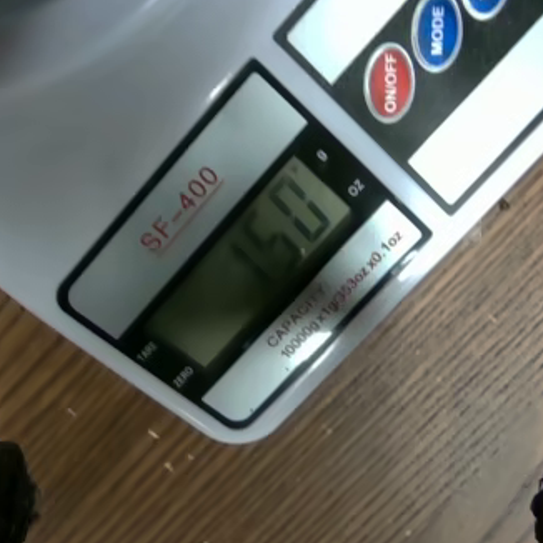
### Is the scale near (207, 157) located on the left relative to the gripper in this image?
Yep

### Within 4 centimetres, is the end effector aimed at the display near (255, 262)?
Yep

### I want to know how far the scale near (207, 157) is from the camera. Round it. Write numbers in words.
Eleven centimetres

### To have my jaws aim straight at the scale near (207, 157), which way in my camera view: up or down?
Up

